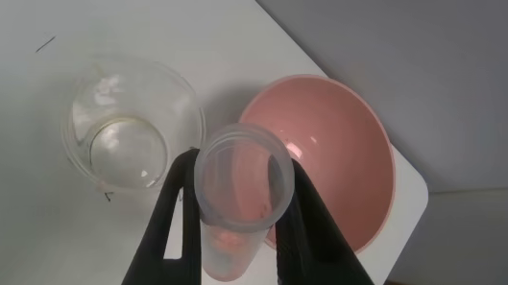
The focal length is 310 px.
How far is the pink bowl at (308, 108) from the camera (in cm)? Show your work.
Physical span ≈ 14.3 cm
Opposite edges: (276, 81), (389, 210)
Span in pixels = √((389 - 276)² + (210 - 81)²) = 171 px
Depth = focal length × physical span / span in pixels = 310 × 14.3 / 171 = 25.9 cm
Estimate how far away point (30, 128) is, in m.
0.252
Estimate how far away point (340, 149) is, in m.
0.293
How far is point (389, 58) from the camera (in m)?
0.286
